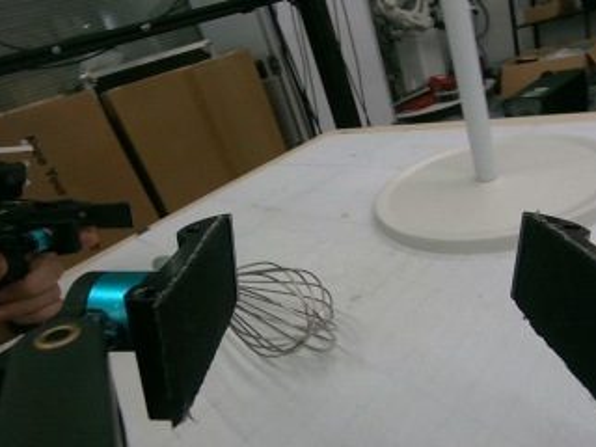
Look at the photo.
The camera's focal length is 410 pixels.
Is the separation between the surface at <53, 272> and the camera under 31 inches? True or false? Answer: True.
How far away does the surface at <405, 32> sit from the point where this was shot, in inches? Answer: 113.2 inches.
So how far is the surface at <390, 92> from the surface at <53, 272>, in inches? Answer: 121.0 inches.
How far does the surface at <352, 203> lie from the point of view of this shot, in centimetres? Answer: 43.8 centimetres.
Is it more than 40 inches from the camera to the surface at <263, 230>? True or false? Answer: False.
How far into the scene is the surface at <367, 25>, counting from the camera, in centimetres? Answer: 263.7 centimetres.
